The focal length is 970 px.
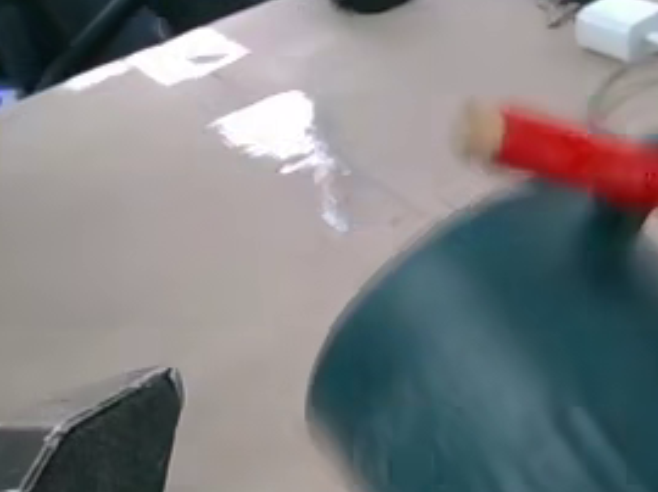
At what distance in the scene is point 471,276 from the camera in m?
0.169

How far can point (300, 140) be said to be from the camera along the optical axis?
0.588m

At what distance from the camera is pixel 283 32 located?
0.736 m

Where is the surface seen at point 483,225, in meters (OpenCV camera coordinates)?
(0.028, -0.004, 0.174)

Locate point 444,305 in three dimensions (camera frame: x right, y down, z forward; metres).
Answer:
(0.021, 0.011, 0.168)

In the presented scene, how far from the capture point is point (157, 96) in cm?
68.7

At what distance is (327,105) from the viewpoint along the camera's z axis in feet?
2.039

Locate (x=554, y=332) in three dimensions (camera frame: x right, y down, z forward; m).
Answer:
(0.038, 0.015, 0.159)

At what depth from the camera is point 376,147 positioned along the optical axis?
1.842ft

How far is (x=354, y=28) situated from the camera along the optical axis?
2.350ft

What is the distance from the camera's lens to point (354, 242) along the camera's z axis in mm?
484

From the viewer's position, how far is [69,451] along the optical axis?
0.254 feet

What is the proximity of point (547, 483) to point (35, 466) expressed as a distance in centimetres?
9.4
